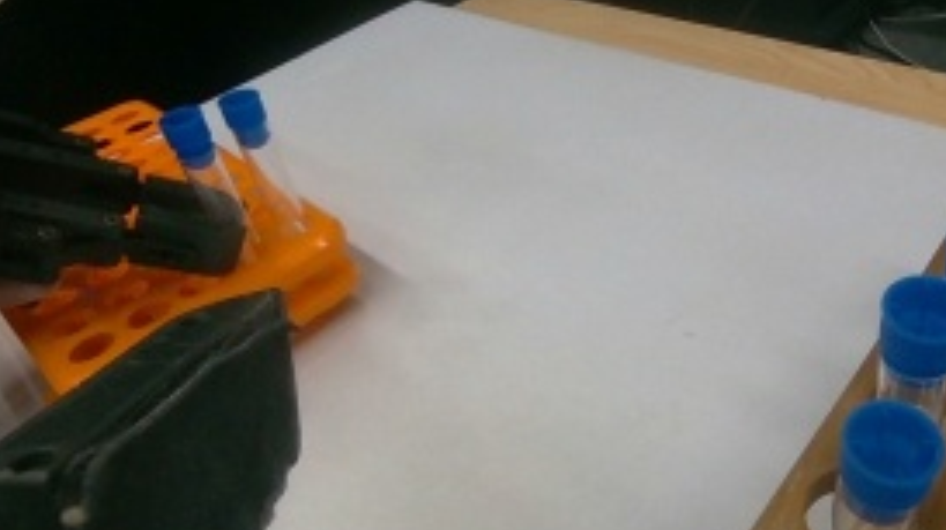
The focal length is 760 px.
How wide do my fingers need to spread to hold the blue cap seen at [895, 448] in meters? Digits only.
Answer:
0.016
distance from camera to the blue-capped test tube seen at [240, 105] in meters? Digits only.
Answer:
0.290
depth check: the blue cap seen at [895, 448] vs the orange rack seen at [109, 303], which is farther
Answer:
orange rack
